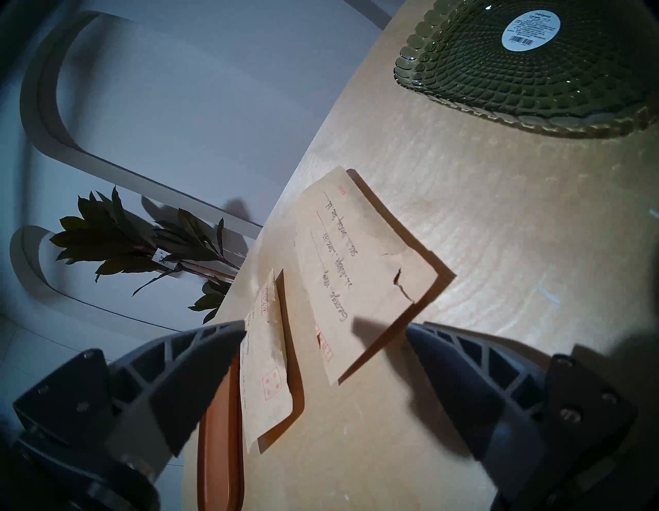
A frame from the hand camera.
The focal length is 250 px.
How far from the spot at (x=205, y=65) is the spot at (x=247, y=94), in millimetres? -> Straight line: 260 millimetres.
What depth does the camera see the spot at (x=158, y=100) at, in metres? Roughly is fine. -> About 1.17 metres from the camera.
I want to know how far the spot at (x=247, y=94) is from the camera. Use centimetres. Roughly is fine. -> The depth is 125 centimetres.
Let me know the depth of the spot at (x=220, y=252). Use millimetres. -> It's 1439 millimetres away.
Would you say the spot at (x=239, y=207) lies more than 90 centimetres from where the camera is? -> yes
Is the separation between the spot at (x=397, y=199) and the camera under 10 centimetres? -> no
